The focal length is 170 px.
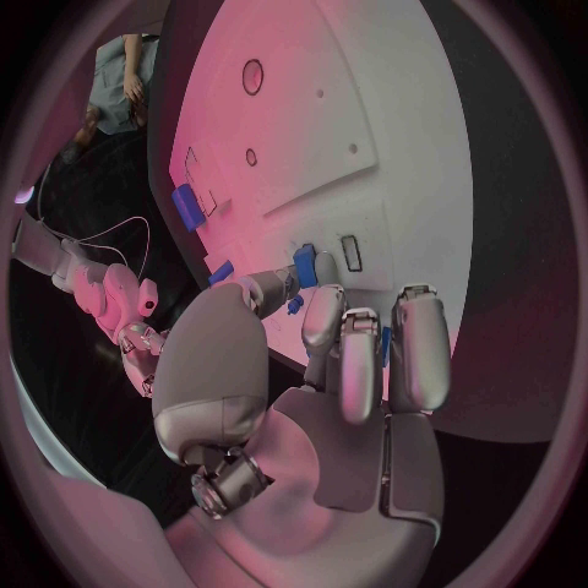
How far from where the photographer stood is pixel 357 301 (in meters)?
0.14

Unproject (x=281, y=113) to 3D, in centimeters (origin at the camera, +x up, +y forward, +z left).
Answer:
(9.5, 8.5, 1.0)

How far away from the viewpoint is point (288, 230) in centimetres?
13.9

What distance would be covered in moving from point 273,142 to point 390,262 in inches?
4.14

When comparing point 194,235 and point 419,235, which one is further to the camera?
point 194,235

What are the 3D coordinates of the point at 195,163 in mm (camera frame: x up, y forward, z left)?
(119, 147, 115)

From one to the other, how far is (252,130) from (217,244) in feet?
0.60

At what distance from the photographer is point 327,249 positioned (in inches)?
4.84

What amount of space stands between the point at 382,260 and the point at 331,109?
0.264 ft

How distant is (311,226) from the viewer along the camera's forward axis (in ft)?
0.40

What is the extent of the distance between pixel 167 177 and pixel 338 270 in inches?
14.64

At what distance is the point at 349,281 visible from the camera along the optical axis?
0.415 feet

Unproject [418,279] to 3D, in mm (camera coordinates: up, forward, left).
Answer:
(8, 97, -84)

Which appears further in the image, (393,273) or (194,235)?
(194,235)

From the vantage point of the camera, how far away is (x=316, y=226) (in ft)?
0.39

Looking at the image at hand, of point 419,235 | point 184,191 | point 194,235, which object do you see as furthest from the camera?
point 194,235

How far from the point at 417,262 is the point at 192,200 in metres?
0.28

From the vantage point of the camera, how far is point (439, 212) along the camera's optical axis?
69 mm

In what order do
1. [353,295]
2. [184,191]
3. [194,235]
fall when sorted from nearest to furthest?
[353,295]
[184,191]
[194,235]

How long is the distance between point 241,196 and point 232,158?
0.112ft

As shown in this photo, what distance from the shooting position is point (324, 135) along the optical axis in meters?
0.08

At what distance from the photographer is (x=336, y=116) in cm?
7.0
